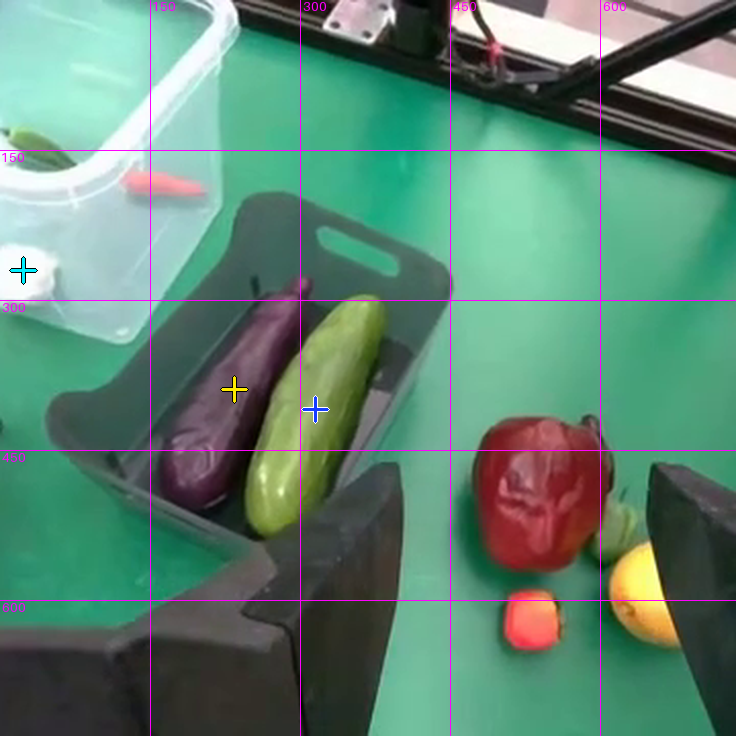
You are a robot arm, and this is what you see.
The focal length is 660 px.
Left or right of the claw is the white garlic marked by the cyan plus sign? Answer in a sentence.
The white garlic marked by the cyan plus sign lies to the gripper's left.
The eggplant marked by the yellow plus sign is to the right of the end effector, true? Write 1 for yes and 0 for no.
0
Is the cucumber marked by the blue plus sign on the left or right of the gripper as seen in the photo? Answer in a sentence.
To bring the tool in line with the cucumber marked by the blue plus sign, nudge it left.
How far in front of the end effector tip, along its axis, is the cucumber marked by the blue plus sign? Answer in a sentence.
The remaining forward travel before the fingers are even with the cucumber marked by the blue plus sign is 9.4in.
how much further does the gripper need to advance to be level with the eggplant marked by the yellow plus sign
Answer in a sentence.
The eggplant marked by the yellow plus sign lies ahead of the gripper tips, along the gripper axis, by 9.7in.
